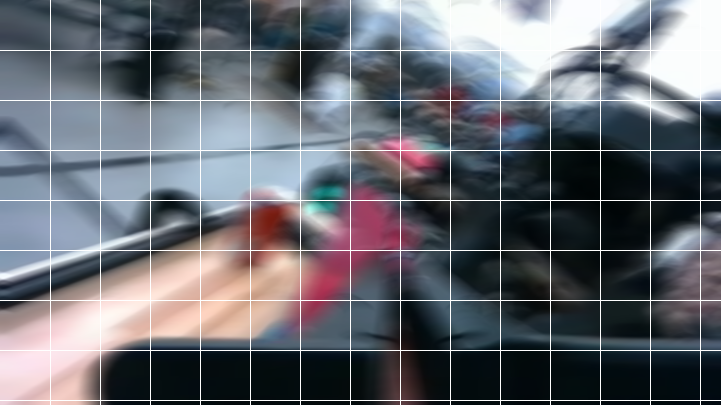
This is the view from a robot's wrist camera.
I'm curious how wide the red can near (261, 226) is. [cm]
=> I'd estimate 6.5 centimetres.
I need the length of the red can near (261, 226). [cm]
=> It's 13.2 centimetres long.
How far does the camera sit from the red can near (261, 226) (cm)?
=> Approximately 54.1 centimetres.
